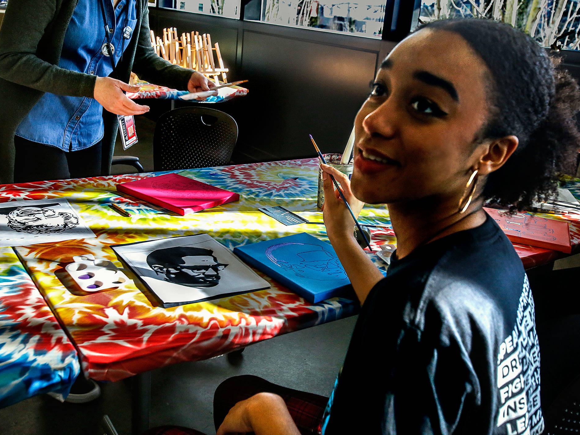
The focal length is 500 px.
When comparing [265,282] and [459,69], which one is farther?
[265,282]

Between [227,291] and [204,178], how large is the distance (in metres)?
0.86

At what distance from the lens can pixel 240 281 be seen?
1.08 metres

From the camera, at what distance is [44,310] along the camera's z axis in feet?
2.97

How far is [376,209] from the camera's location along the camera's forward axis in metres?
1.69

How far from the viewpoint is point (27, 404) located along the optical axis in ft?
5.81

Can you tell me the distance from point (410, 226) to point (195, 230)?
0.70 meters

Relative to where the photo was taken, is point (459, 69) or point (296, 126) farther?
point (296, 126)

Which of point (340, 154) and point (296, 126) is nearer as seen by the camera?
point (340, 154)

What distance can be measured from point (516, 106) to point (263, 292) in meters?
0.60

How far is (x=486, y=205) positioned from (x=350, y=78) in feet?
8.60

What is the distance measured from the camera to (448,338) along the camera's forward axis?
586 millimetres

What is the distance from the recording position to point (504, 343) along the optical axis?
2.15 feet

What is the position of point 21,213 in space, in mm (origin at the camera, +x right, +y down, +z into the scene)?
(-711, -9, 1333)

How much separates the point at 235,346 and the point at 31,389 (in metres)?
0.33

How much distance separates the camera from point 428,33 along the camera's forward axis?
731 millimetres

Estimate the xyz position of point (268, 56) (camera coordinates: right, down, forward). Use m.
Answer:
(-0.21, -1.57, 4.91)

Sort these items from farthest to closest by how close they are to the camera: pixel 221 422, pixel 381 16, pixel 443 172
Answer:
pixel 381 16
pixel 221 422
pixel 443 172

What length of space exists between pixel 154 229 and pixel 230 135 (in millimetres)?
1165

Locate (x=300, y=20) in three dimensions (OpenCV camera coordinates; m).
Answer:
(0.09, -1.75, 4.48)

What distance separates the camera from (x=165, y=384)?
1.97 m

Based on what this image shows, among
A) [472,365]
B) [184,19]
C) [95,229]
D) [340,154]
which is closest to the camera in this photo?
[472,365]

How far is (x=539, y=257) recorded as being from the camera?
4.49ft
